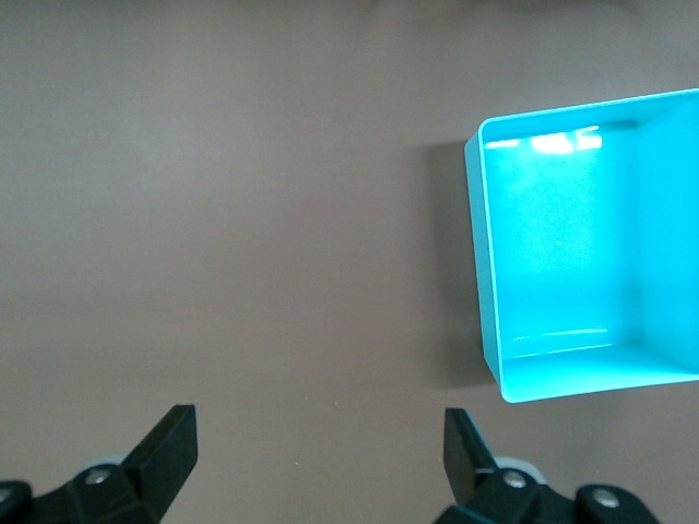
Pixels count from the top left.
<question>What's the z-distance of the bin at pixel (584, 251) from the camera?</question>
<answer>~557 mm</answer>
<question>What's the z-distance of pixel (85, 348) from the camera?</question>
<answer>~589 mm</answer>
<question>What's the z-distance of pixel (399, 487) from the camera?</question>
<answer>~612 mm</answer>
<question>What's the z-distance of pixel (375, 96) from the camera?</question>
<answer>~536 mm</answer>
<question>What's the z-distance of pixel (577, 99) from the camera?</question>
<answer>~533 mm</answer>
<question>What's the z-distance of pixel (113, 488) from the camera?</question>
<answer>~101 mm</answer>
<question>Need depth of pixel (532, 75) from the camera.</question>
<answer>~530 mm</answer>
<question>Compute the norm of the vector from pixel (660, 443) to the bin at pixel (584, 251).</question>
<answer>~303 mm</answer>
